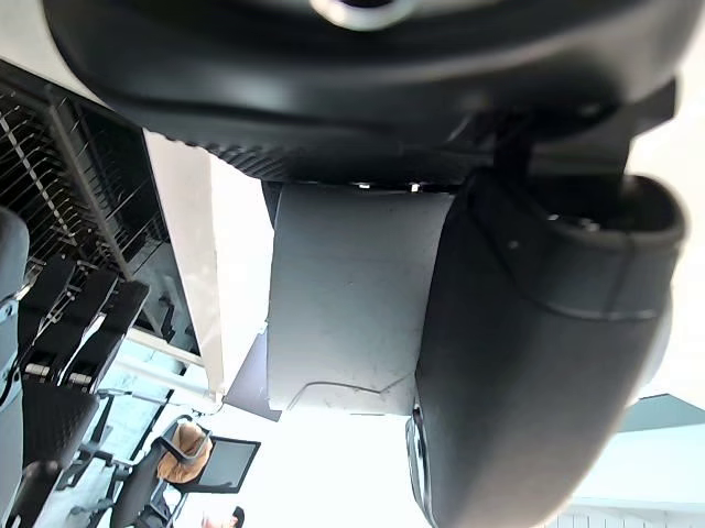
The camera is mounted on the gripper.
In this image, the depth of the point at column 105, row 360 is roughly 0.20 metres.
In this image, the depth of the point at column 626, row 392 is roughly 0.05 metres.
In this image, the depth of the point at column 38, row 30 is roughly 0.19 metres.
In this image, the depth of the point at column 58, row 393 is roughly 0.17 metres.
In this image, the depth of the point at column 389, row 183 is roughly 0.08 metres.
In this image, the depth of the point at column 387, row 288 is roughly 0.08 metres.
The estimated distance from the point at column 105, row 360 to the point at column 58, row 393 is 0.03 metres.
